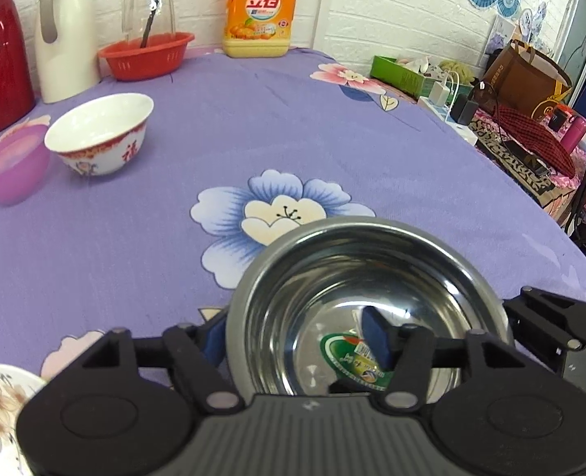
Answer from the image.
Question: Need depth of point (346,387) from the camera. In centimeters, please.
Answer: 14.8 cm

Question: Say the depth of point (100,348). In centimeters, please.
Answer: 7.7 cm

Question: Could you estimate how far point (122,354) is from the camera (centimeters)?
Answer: 7.6 cm

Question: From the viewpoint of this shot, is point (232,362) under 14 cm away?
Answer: yes

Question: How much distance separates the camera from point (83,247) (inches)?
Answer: 7.4 in

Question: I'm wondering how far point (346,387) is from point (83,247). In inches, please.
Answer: 8.0 in

